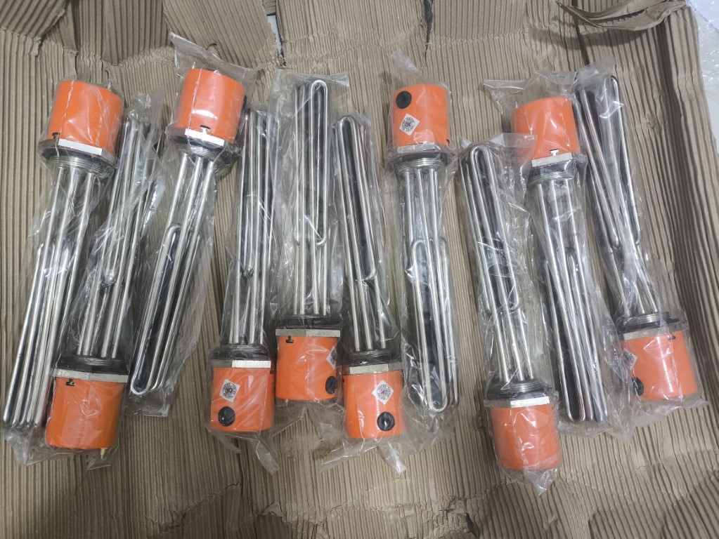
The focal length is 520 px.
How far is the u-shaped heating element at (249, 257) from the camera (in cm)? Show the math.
Edges: (247, 112), (247, 433)
True size ≈ 37.0 cm
Size in the image = 433 − 112 = 321 px
Depth = focal length × true size ÷ size in the image = 520 × 37.0 ÷ 321 = 59.9 cm
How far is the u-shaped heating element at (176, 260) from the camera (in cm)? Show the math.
Edges: (207, 69), (158, 389)
True size ≈ 37.6 cm
Size in the image = √((207 − 158)² + (389 − 69)²) = 324 px
Depth = focal length × true size ÷ size in the image = 520 × 37.6 ÷ 324 = 60.3 cm
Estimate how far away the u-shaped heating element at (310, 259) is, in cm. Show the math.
Edges: (307, 79), (305, 402)
True size ≈ 37.1 cm
Size in the image = √((307 − 305)² + (402 − 79)²) = 323 px
Depth = focal length × true size ÷ size in the image = 520 × 37.1 ÷ 323 = 59.7 cm
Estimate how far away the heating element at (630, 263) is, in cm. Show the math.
Edges: (581, 82), (674, 403)
True size ≈ 38.7 cm
Size in the image = √((674 − 581)² + (403 − 82)²) = 334 px
Depth = focal length × true size ÷ size in the image = 520 × 38.7 ÷ 334 = 60.3 cm
